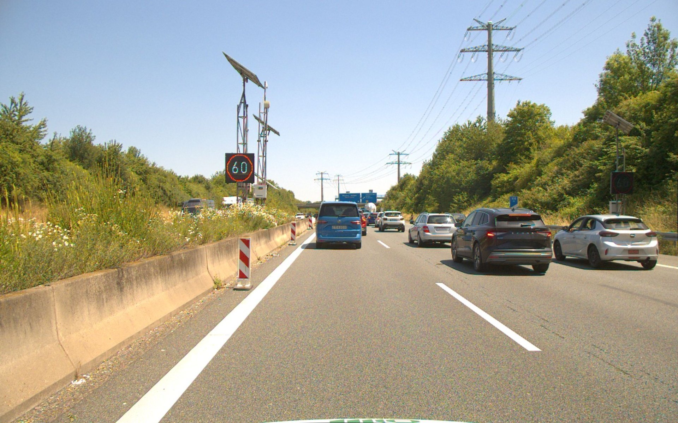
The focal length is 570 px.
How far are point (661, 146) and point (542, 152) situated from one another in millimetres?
21891

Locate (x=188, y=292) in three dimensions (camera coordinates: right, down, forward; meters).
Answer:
(-2.50, 1.30, 9.16)

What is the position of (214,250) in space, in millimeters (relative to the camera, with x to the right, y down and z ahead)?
(-2675, 835, 11759)

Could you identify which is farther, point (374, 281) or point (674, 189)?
point (674, 189)

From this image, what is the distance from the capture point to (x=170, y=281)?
852 centimetres

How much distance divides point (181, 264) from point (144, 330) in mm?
2320

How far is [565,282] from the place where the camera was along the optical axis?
12210 mm

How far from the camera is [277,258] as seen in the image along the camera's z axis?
59.3 feet

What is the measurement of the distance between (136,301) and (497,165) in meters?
69.1

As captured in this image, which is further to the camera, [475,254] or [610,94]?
[610,94]

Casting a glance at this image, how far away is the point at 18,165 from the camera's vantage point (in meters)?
46.4

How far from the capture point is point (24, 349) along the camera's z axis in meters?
4.48

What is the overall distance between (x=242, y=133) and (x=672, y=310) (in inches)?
676

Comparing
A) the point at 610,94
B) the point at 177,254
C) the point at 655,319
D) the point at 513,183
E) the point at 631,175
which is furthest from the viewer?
the point at 513,183

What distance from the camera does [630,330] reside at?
7388 mm

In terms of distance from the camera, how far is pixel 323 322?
307 inches

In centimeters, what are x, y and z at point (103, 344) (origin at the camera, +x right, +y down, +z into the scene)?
(-245, 132, 581)

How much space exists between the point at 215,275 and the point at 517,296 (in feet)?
18.9

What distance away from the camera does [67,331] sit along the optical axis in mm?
5273

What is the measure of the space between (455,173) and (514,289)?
226 ft

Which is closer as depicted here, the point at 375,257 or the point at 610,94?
the point at 375,257

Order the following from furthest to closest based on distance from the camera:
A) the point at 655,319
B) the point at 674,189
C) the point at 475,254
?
the point at 674,189
the point at 475,254
the point at 655,319

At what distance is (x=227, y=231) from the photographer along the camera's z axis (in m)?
14.9
